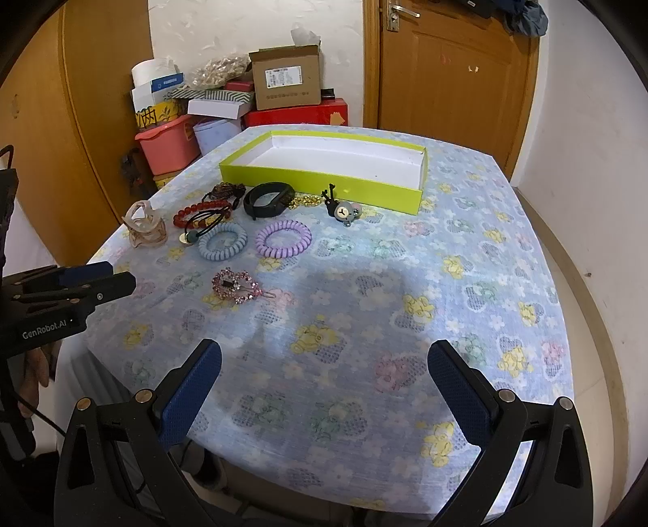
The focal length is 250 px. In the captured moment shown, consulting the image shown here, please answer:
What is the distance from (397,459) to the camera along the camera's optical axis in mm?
113

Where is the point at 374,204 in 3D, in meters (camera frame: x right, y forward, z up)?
(0.060, 0.277, 0.078)

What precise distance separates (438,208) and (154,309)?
32.8 cm

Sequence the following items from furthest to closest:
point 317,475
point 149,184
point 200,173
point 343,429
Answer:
point 149,184 → point 200,173 → point 343,429 → point 317,475

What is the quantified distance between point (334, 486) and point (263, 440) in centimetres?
5.2

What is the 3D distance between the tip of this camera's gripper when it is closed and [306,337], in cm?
4.8

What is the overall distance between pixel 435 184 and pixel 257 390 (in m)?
0.333

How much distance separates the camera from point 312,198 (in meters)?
0.288

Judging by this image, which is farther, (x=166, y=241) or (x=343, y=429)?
(x=166, y=241)

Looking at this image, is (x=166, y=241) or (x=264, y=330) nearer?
(x=264, y=330)

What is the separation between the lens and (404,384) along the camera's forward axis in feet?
0.481

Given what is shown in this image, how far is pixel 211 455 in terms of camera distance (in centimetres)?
11.5

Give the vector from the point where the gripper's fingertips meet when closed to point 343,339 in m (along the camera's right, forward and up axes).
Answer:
(0.014, 0.043, -0.012)

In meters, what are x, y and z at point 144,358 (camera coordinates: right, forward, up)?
(-0.146, 0.157, -0.071)

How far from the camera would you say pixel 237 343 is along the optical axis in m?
0.171

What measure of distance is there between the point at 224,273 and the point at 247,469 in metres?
0.155

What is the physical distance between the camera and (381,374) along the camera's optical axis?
0.153m

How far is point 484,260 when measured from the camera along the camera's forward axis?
0.706 ft

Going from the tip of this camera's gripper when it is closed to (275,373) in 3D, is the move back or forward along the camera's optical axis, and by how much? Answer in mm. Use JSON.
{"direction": "forward", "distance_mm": 27}

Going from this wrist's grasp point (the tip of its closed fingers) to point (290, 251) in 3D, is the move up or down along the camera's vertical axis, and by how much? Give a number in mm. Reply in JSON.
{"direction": "up", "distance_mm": 55}

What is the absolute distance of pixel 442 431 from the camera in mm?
122

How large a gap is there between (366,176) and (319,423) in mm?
299

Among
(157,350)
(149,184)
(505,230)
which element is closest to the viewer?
(157,350)

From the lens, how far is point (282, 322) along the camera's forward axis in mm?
183

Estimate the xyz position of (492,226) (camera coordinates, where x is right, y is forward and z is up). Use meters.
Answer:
(0.210, 0.252, 0.056)

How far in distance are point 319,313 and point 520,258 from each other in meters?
0.231

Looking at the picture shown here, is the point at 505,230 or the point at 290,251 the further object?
the point at 505,230
